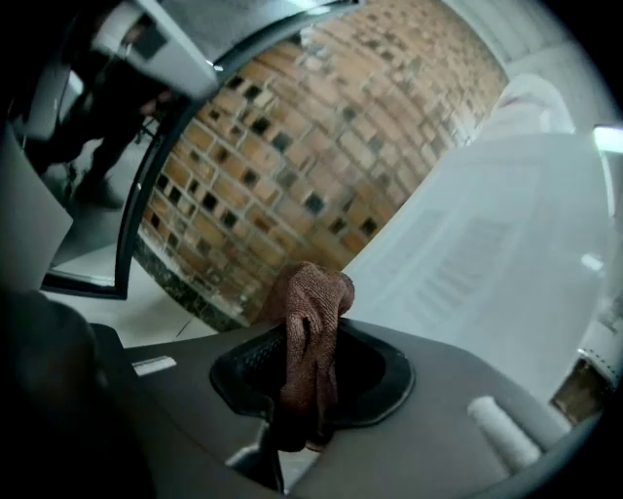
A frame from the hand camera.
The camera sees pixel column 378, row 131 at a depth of 319mm.
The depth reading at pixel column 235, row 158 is 320mm.
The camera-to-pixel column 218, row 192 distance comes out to 340mm.
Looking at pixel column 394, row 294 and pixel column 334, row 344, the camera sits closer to pixel column 334, row 344.
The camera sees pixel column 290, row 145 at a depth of 322mm.
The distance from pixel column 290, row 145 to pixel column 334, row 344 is 399mm.
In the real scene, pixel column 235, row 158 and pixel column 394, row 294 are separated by 439mm, point to point.
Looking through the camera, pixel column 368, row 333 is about 72mm away.
